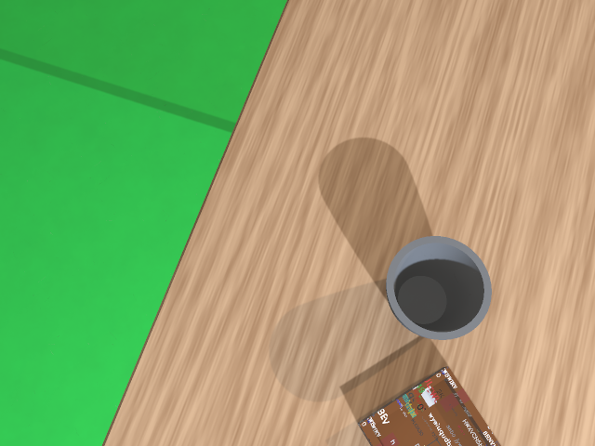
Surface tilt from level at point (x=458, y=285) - 76 deg
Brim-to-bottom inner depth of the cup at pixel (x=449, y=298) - 4 cm
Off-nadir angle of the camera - 17 deg
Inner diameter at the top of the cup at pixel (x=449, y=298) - 5 cm
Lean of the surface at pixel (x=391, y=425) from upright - 90 deg
